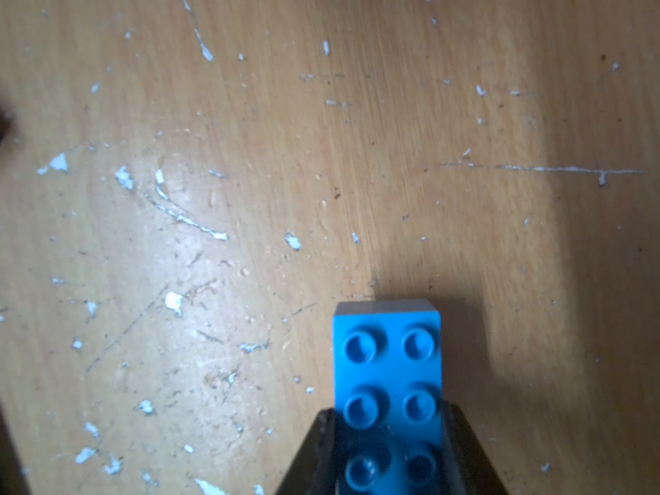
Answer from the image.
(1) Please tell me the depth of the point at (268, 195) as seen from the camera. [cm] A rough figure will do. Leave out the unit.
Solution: 13
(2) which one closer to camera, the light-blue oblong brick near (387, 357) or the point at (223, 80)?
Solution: light-blue oblong brick near (387, 357)
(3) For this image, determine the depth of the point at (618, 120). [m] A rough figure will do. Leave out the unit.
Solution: 0.11
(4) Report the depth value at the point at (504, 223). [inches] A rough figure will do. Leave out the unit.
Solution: 5
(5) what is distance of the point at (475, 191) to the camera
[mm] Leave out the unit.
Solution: 121
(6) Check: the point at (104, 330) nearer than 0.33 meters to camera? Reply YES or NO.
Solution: YES
